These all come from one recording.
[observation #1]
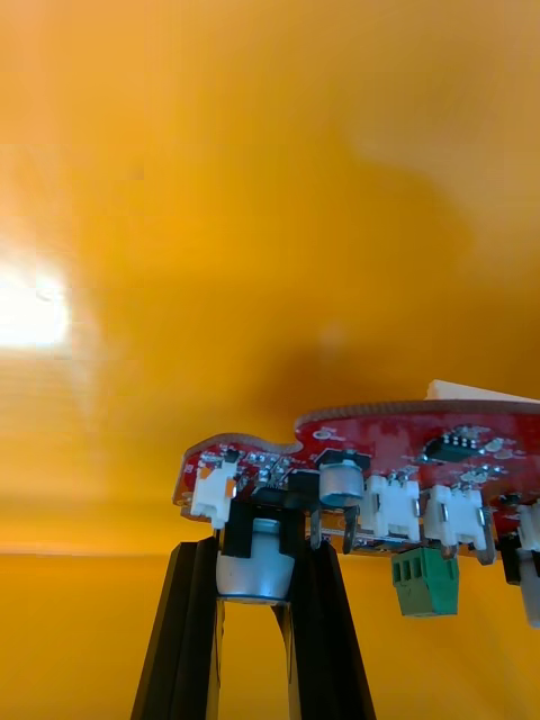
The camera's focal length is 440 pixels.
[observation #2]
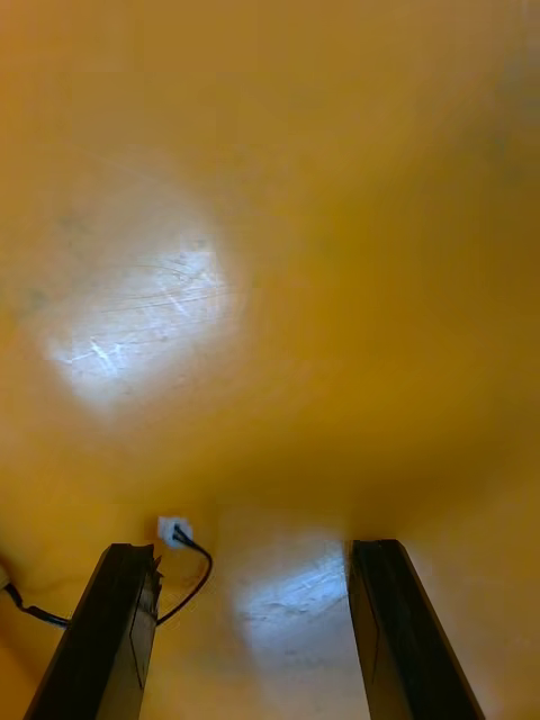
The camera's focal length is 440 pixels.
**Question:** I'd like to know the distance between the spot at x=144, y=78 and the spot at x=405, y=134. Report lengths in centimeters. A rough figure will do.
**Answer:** Approximately 5 cm.

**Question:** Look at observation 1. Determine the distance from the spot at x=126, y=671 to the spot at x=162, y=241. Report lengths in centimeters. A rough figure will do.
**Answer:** Approximately 15 cm.

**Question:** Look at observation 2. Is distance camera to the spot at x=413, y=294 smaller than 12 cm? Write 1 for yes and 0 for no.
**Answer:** 1

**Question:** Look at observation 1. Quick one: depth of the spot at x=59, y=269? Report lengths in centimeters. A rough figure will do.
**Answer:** Approximately 8 cm.

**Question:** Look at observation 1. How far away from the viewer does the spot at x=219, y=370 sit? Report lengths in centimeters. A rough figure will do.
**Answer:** Approximately 10 cm.

